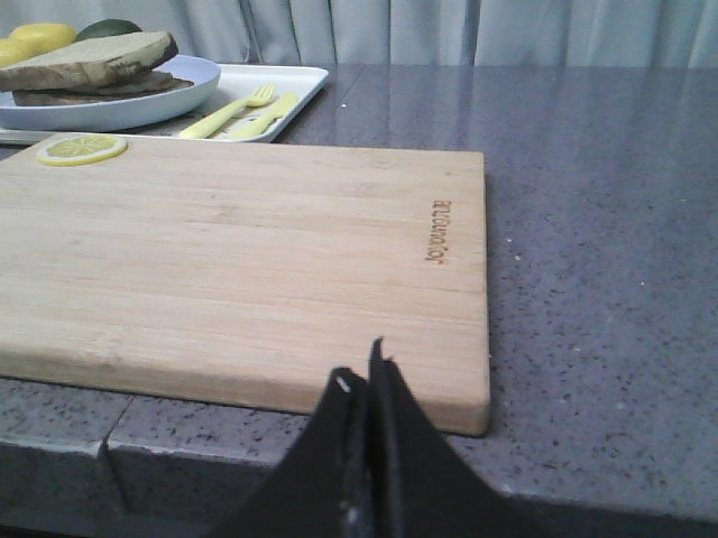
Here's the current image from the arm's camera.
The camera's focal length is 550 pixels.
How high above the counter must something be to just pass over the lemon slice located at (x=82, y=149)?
0.020 metres

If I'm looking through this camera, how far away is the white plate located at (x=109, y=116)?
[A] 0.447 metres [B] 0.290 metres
A

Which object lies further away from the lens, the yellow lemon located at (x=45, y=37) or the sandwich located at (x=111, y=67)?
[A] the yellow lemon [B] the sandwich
A

